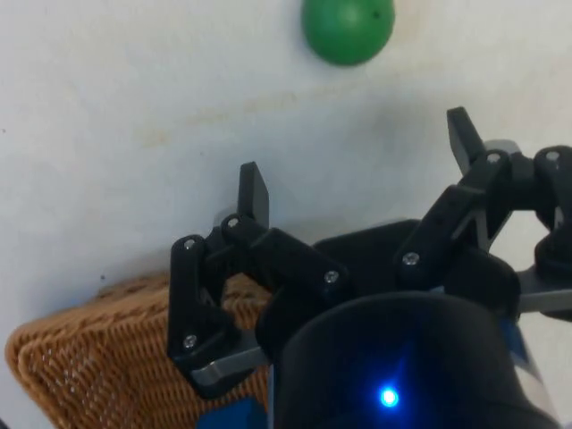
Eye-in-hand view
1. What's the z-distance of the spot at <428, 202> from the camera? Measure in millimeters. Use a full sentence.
Seen from the camera, the spot at <428, 202> lies at a depth of 328 millimeters.
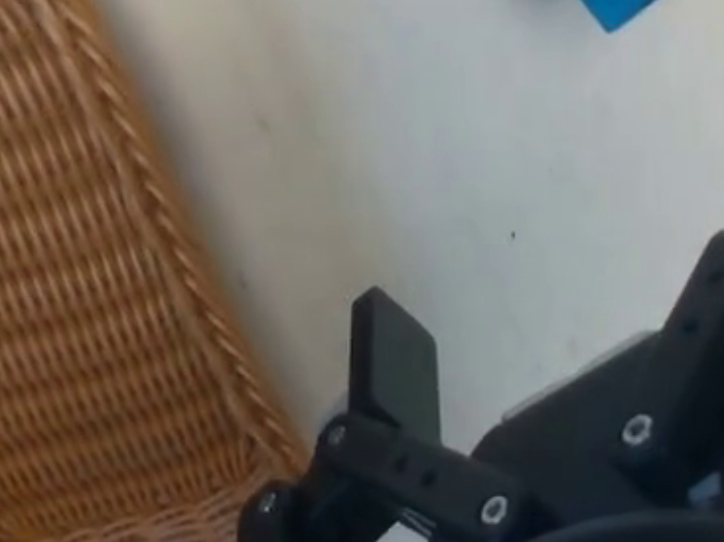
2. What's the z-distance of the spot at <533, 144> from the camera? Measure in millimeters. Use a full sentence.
Seen from the camera, the spot at <533, 144> lies at a depth of 430 millimeters.
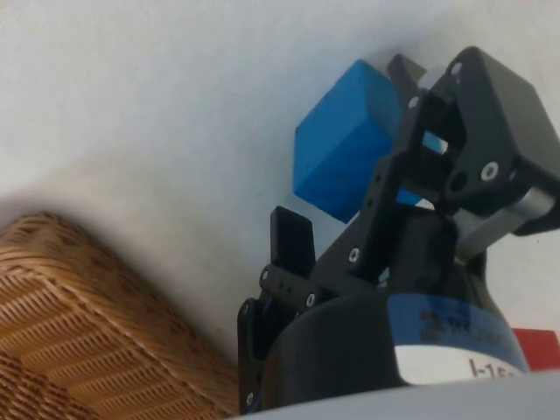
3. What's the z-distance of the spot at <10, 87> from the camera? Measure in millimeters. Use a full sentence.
Seen from the camera, the spot at <10, 87> lies at a depth of 260 millimeters.
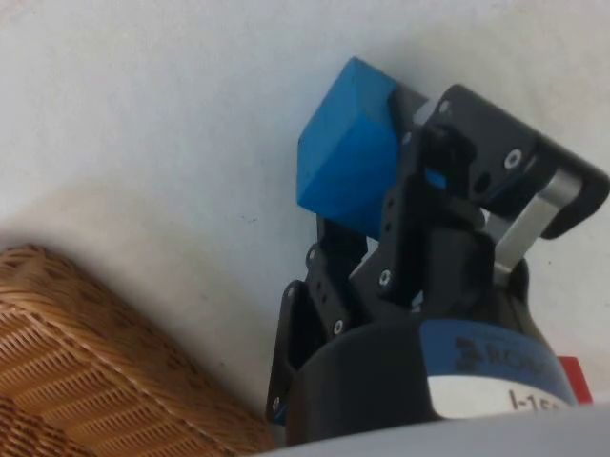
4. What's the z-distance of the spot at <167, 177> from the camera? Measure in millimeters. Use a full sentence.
Seen from the camera, the spot at <167, 177> lies at a depth of 296 millimeters.
